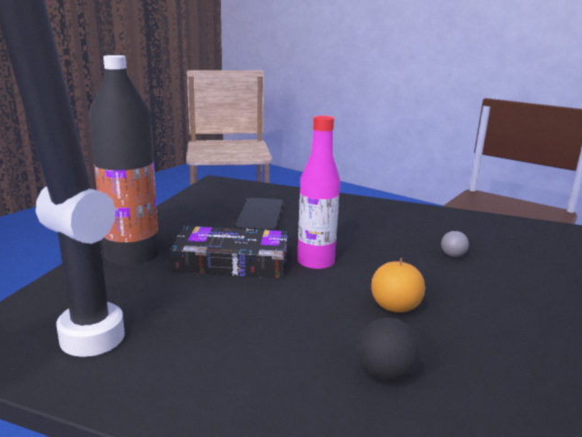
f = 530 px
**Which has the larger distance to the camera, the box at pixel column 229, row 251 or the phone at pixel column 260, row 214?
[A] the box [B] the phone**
B

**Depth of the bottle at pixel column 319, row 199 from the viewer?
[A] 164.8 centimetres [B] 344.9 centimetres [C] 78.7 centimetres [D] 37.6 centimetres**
C

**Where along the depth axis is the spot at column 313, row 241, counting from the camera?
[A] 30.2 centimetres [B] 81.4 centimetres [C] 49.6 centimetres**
B

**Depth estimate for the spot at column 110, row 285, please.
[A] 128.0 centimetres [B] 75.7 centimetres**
B

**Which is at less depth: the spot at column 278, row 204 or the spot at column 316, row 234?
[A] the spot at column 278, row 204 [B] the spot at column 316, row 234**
B

